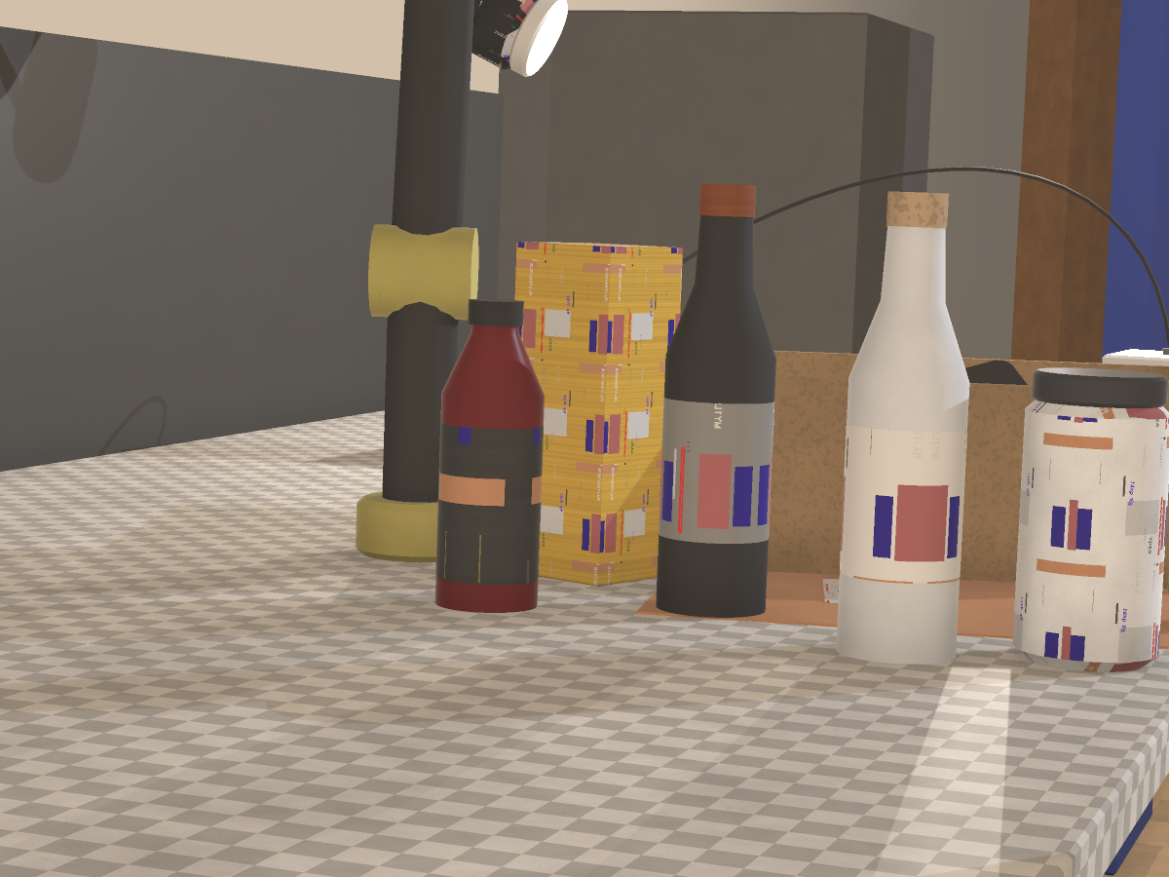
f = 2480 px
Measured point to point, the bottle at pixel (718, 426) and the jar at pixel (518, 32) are 0.7 meters apart.
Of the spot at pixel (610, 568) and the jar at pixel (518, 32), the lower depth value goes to the spot at pixel (610, 568).
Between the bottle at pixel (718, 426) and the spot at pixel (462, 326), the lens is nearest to the bottle at pixel (718, 426).
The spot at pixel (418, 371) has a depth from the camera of 1.5 meters.
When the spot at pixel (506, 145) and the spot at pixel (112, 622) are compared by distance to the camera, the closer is the spot at pixel (112, 622).
